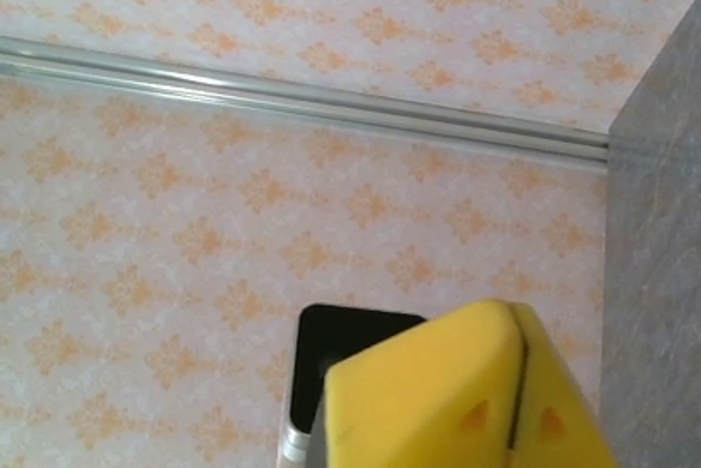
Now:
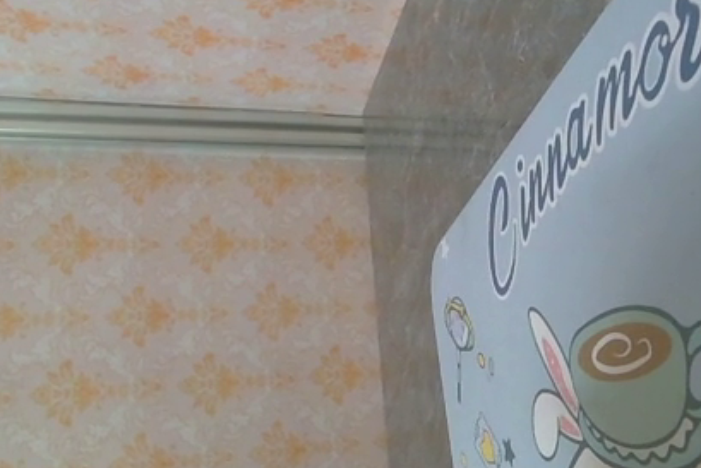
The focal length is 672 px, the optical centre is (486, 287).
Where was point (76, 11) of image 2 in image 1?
[424, 21]
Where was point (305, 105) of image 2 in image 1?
[561, 118]
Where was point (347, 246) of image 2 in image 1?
[577, 239]
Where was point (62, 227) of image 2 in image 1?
[363, 192]
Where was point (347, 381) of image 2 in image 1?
[563, 352]
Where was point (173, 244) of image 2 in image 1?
[441, 217]
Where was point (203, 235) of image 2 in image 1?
[464, 214]
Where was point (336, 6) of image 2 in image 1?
[617, 28]
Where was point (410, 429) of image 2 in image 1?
[634, 374]
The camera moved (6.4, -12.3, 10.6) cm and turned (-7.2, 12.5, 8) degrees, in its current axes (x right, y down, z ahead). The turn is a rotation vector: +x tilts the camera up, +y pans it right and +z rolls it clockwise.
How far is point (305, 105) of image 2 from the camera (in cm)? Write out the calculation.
Match in image 1: (561, 118)
Lens distortion: small
Corrected for the turn = (561, 118) rotated by (7.2, -12.5, -8) degrees = (383, 25)
Disparity in y = 25 − 105 = -80 px
Pixels from centre = 25 − 287 = -262 px
Depth = (focal length × move down − pixels from centre × move ahead) ÷ disparity = (672 × (-12.3) − (-262) × 10.6) ÷ (-80) = (-8265.6 − (-2777.2)) ÷ (-80) = -5488.4 ÷ (-80) = 68.6 cm
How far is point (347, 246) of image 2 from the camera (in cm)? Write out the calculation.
Match in image 1: (577, 239)
Lens distortion: small
Corrected for the turn = (577, 239) rotated by (7.2, -12.5, -8) degrees = (417, 151)
Disparity in y = 151 − 246 = -95 px
Pixels from centre = 151 − 287 = -136 px
Depth = (focal length × move down − pixels from centre × move ahead) ÷ disparity = (672 × (-12.3) − (-136) × 10.6) ÷ (-95) = (-8265.6 − (-1441.6)) ÷ (-95) = -6824 ÷ (-95) = 71.8 cm
